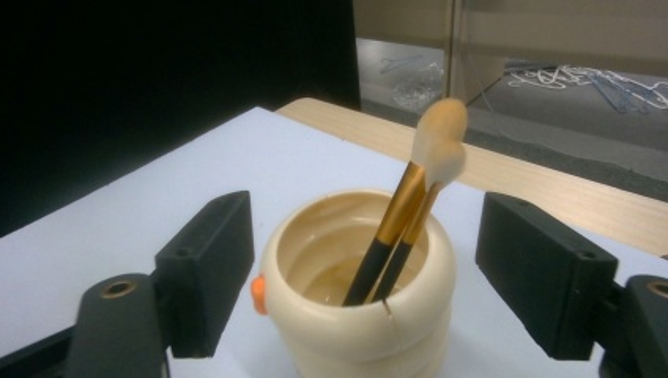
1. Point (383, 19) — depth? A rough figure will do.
173 centimetres.
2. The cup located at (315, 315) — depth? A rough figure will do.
15 centimetres.
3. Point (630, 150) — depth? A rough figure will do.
143 centimetres.
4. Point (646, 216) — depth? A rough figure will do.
31 centimetres.
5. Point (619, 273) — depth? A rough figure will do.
25 centimetres.
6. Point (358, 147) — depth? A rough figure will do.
43 centimetres.
